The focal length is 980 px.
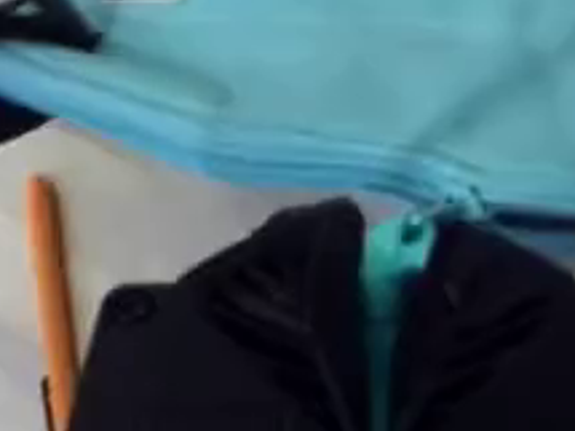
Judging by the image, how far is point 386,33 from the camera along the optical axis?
248 mm

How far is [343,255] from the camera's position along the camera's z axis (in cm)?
17.9

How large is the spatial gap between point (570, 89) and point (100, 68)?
0.407 feet

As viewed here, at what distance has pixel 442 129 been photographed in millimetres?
217

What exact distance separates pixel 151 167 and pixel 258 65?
0.404ft

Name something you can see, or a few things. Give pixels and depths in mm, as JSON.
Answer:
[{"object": "pen", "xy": [46, 303], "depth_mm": 399}, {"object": "bag", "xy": [413, 52], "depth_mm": 241}]

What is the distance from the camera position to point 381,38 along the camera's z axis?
0.248m

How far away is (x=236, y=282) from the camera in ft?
0.566

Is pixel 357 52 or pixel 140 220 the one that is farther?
pixel 140 220

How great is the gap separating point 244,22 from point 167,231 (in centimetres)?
12.3

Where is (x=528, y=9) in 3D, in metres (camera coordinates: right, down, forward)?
(0.060, -0.051, 0.236)

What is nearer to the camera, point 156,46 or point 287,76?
point 287,76

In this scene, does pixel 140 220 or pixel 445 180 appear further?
pixel 140 220

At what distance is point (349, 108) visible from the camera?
23.4 centimetres

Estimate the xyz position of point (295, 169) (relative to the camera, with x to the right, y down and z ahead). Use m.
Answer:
(0.002, -0.011, 0.236)

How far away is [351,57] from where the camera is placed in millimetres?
247

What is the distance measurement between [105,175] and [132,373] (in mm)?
236

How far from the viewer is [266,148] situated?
236mm
